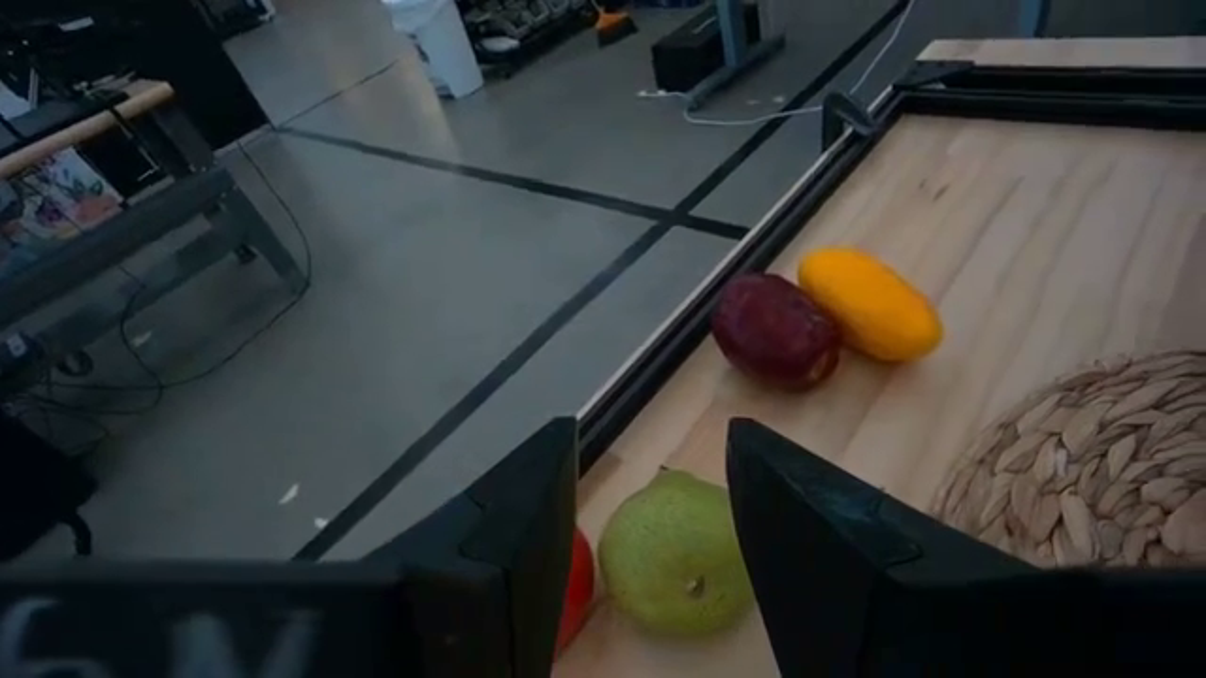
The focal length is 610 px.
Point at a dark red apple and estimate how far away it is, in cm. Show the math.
Pixel: (777, 332)
Endpoints: (724, 288), (825, 379)
Size in the image = √((825 - 724)² + (379 - 288)²) = 136 px
Physical size ≈ 8.6 cm
Distance from the camera = focal length × physical size / size in the image = 610 × 8.6 / 136 = 38.6 cm
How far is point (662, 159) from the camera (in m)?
2.495
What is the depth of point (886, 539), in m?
0.064
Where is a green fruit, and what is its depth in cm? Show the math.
Pixel: (671, 564)
Endpoints: (651, 482), (691, 636)
Size in the image = √((691 - 651)² + (636 - 482)²) = 159 px
Physical size ≈ 7.2 cm
Distance from the camera = focal length × physical size / size in the image = 610 × 7.2 / 159 = 27.6 cm
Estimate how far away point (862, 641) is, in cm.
6.4
